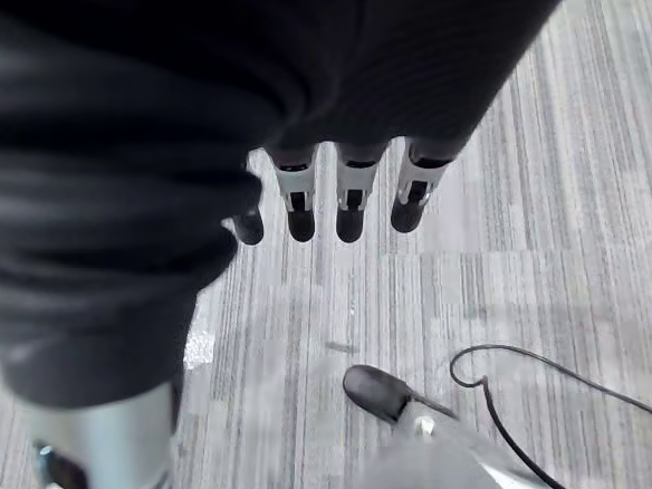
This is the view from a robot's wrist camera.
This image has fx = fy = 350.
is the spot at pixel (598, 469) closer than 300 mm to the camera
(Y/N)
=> N
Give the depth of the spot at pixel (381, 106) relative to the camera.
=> It's about 75 mm away.
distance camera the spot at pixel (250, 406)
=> 614 mm from the camera.
